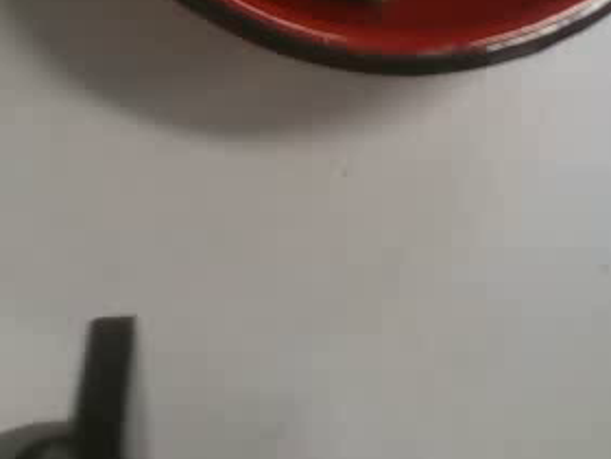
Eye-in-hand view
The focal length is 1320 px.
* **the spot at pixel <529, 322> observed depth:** 32 centimeters
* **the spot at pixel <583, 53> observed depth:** 32 centimeters
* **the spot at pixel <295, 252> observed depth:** 31 centimeters
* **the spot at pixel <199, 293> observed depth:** 31 centimeters
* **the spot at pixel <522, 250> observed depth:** 32 centimeters
